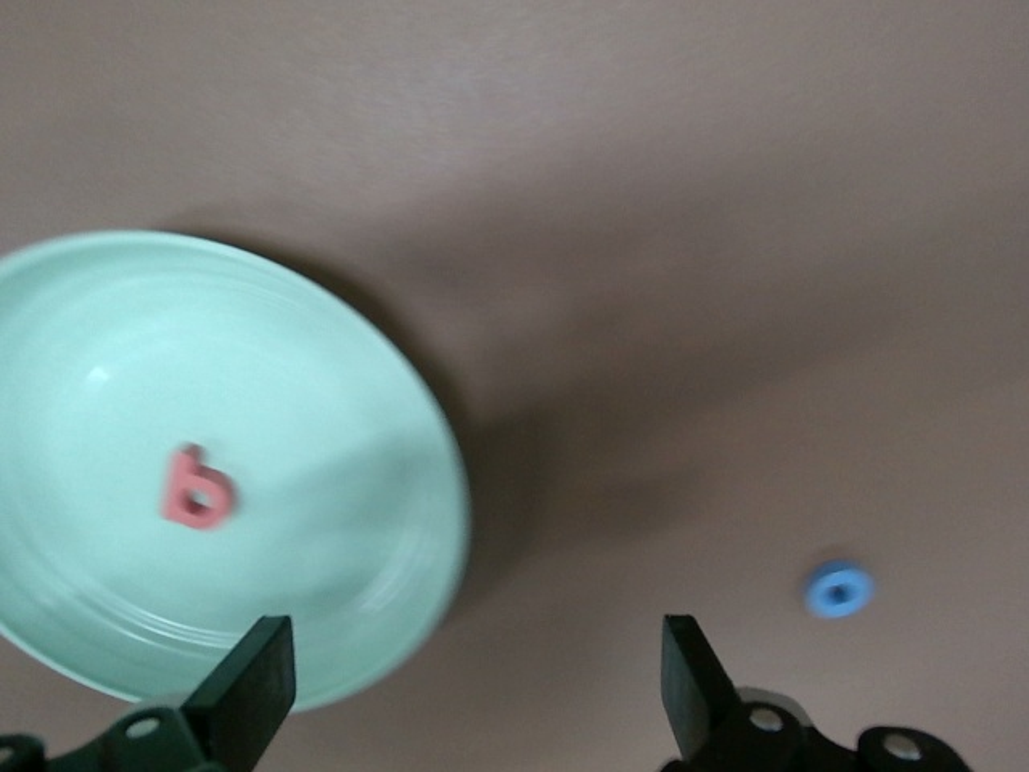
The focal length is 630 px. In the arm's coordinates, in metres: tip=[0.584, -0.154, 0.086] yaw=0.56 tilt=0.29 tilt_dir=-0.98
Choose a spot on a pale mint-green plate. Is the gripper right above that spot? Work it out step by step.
Pale mint-green plate: pixel (151, 344)
Going straight down, the gripper lands at: (490, 467)
Offset right in the image ≈ -0.119 m
Offset up in the image ≈ 0.055 m
Image right, in the arm's axes = (cos(yaw), sin(yaw)) = (cos(0.56), sin(0.56)) = (0.847, 0.531)
Image up, in the arm's axes = (-sin(yaw), cos(yaw)) = (-0.531, 0.847)
Move = offset right × image right + offset up × image up = -0.119 × (0.847, 0.531) + 0.055 × (-0.531, 0.847) = (-0.130, -0.017) m
New position = tip + move = (0.584, -0.154) + (-0.130, -0.017) = (0.454, -0.171) m
Distance to move = √((-0.130)² + (-0.017)²) = 0.131 m
Lined up (within 0.02 m)? 0.131 ≥ 0.02, so no
